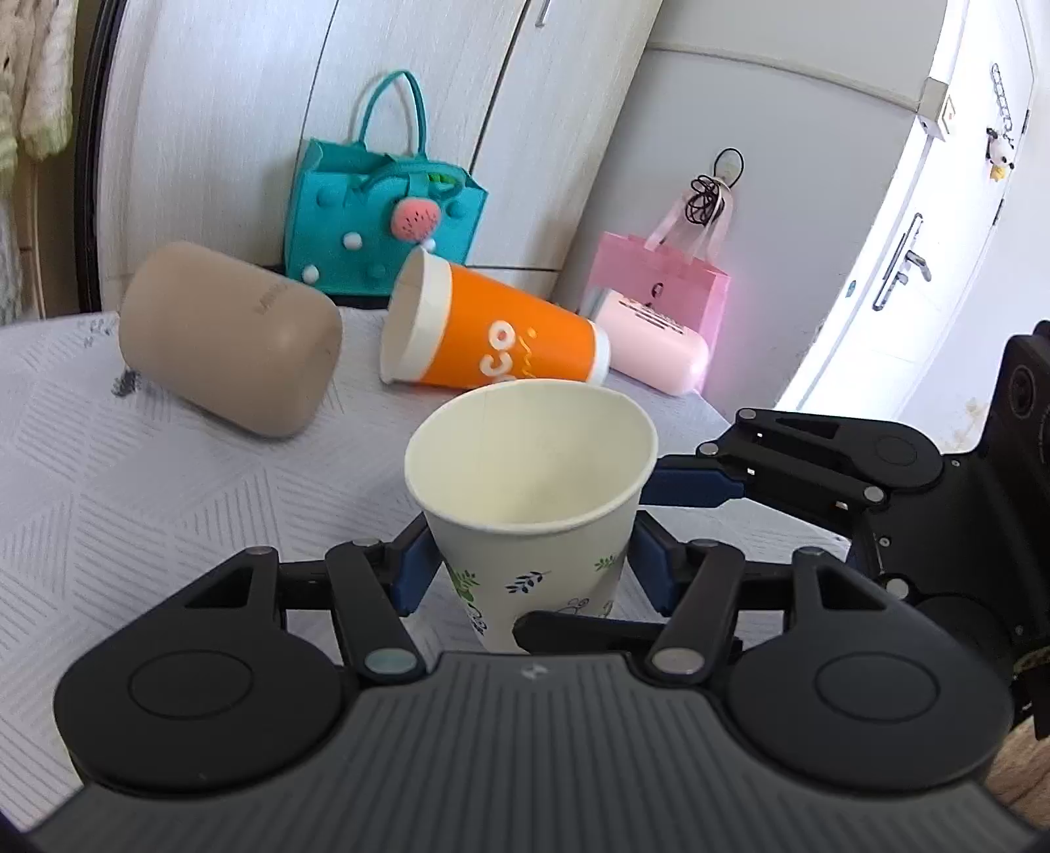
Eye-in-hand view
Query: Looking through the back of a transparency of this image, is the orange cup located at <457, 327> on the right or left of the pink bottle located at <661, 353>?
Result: right
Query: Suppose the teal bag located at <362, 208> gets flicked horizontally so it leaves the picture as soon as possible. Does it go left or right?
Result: left
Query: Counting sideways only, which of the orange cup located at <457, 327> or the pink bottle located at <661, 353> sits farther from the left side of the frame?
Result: the pink bottle
